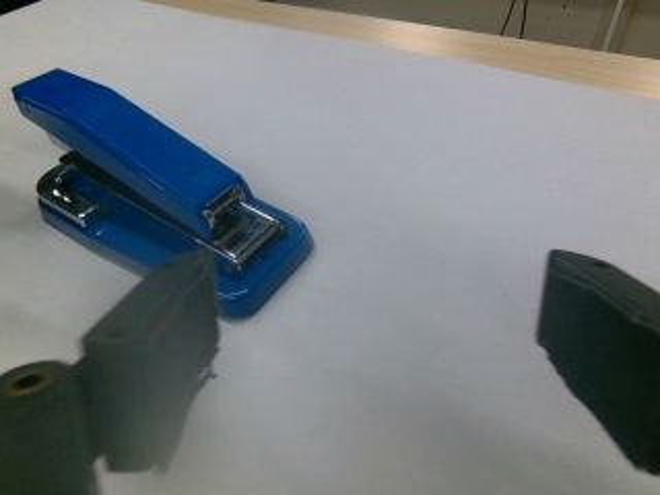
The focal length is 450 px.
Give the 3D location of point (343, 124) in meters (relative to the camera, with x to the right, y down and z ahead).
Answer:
(0.008, -0.068, 0.247)

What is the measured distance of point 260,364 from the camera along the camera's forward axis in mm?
149

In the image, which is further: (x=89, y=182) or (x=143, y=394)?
(x=89, y=182)

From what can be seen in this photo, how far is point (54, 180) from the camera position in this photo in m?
0.21

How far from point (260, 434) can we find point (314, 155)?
14.1 cm

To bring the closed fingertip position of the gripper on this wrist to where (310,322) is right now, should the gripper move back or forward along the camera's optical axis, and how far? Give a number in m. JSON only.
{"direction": "forward", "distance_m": 0.046}

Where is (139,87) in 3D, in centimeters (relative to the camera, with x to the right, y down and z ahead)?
(-12.9, -10.8, 30.4)

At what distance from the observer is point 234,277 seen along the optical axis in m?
0.16

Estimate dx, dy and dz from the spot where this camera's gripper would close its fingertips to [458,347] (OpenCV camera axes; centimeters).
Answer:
(3.1, 2.6, 3.3)

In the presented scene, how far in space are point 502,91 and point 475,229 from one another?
11.8cm

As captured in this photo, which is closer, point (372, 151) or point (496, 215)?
point (496, 215)

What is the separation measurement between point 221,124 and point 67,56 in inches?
7.65

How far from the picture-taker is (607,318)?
0.07 metres

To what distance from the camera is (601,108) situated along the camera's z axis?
0.23 metres

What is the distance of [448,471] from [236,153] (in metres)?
0.18

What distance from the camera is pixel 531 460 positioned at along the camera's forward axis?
0.12m

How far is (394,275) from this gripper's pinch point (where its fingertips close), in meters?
0.06

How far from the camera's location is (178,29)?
375 mm

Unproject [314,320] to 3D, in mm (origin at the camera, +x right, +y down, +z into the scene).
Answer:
(-5, 26, 158)

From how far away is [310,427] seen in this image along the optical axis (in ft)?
0.43

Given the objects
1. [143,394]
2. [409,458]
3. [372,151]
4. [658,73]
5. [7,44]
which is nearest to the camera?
[143,394]

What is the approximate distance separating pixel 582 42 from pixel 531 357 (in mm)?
1349

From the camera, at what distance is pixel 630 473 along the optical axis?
0.12 meters

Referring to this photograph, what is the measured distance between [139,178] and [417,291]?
109 mm

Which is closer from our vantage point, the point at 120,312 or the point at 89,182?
the point at 120,312

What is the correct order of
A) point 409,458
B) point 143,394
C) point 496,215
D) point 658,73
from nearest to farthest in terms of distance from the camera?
point 143,394
point 409,458
point 496,215
point 658,73

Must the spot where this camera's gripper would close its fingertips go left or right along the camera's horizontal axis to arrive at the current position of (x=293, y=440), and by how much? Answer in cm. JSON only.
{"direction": "left", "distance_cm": 2.1}
